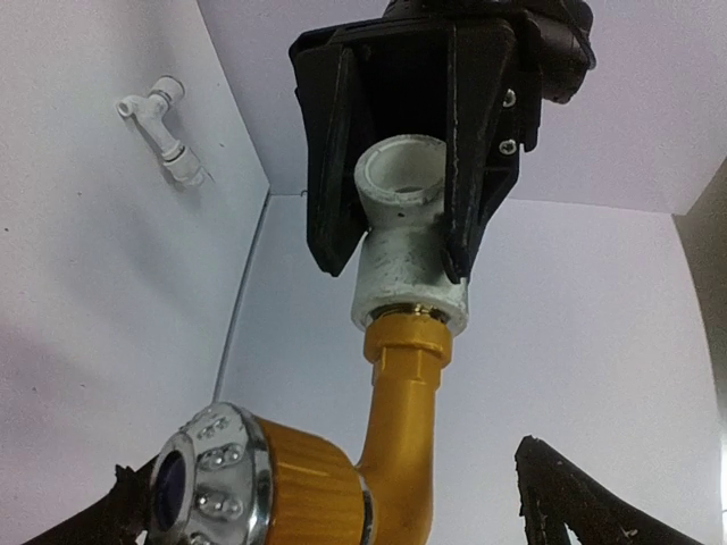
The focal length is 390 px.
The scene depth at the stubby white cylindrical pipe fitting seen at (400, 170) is 12.2 cm.
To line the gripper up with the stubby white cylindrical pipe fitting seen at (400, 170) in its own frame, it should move 1.2 cm right and 6.3 cm up.
